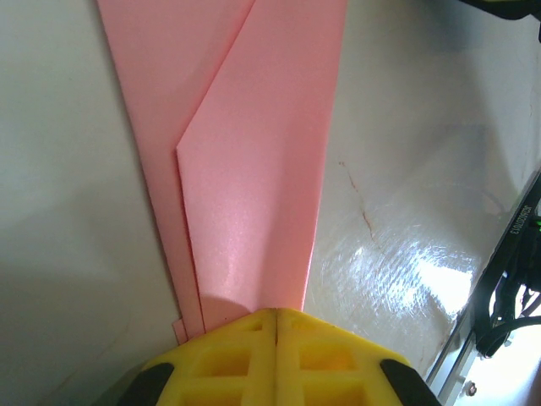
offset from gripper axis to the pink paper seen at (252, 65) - 0.6 centimeters left and 6.7 centimeters up
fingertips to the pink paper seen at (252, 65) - 6.9 centimeters
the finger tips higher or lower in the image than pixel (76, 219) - lower
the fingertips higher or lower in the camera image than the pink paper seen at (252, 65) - lower
